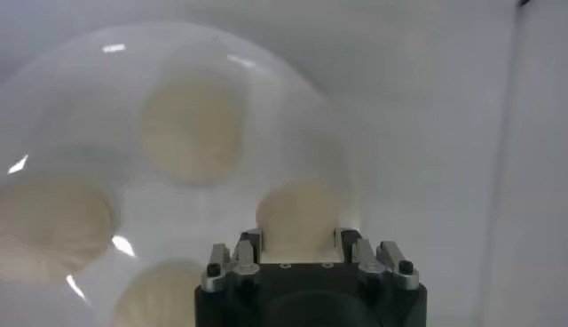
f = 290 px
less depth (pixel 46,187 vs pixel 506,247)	Pixel 46,187.
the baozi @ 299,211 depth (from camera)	23.0 cm.
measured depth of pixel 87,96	22.8 cm.
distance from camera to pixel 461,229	33.8 cm.
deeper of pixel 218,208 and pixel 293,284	Pixel 218,208.
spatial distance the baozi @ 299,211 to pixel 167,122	13.4 cm.
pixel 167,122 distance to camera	24.7 cm.
